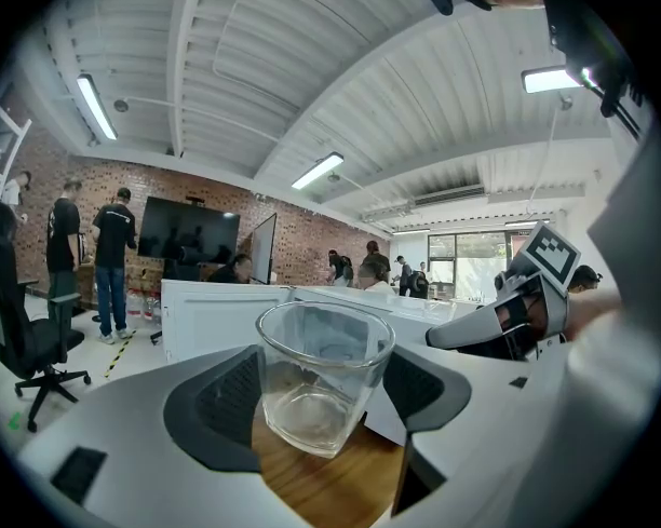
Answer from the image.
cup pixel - (320, 367)
